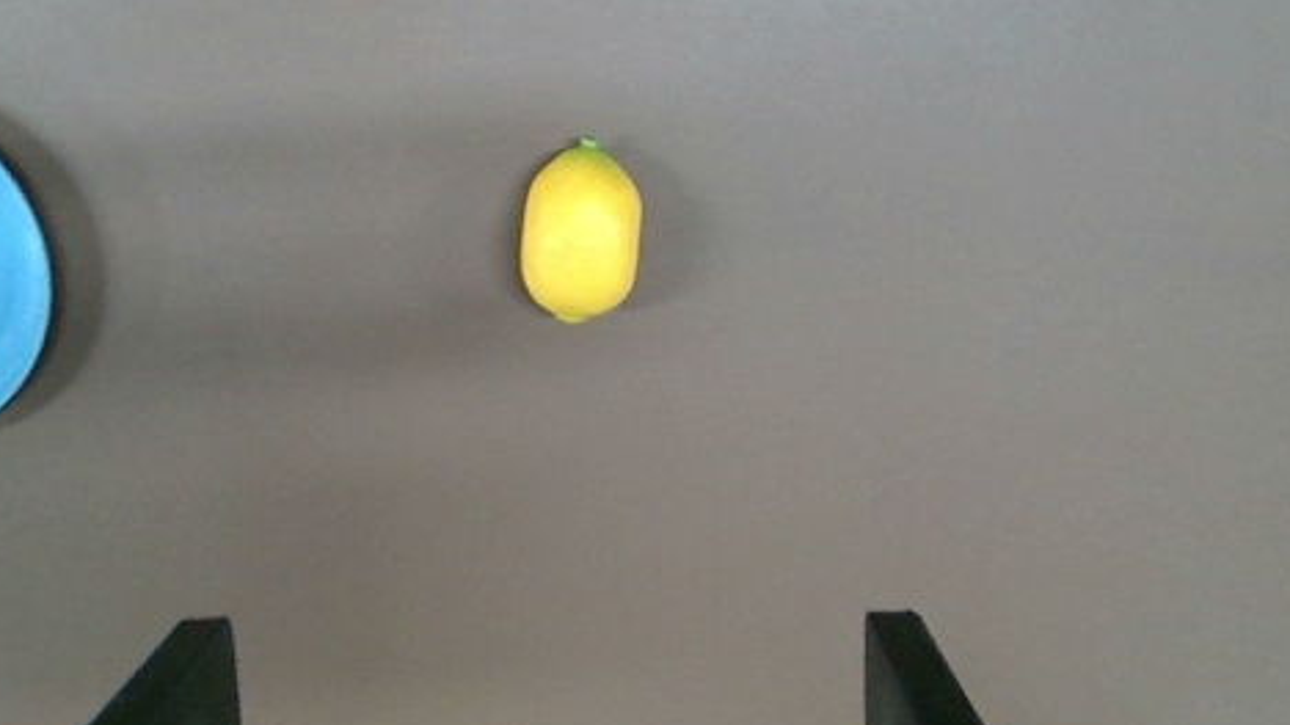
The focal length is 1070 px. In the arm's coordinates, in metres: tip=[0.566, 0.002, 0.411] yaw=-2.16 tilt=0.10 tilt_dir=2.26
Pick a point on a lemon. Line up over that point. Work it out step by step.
Lemon: at (582, 202)
Going straight down, the gripper lands at: (614, 211)
Offset right in the picture: about -0.016 m
Offset up in the picture: about 0.005 m
Picture right, in the arm's axes = (cos(yaw), sin(yaw)) = (cos(-2.16), sin(-2.16)) = (-0.556, -0.831)
Picture up, in the arm's axes = (-sin(yaw), cos(yaw)) = (0.831, -0.556)
Move = offset right * picture right + offset up * picture up = -0.016 * (-0.556, -0.831) + 0.005 * (0.831, -0.556) = (0.013, 0.011) m
New position = tip + move = (0.566, 0.002) + (0.013, 0.011) = (0.579, 0.013) m
Distance to move = sqrt(0.013^2 + 0.011^2) = 0.017 m
Lined up before the move (within 0.02 m)? 0.017 < 0.02, so yes
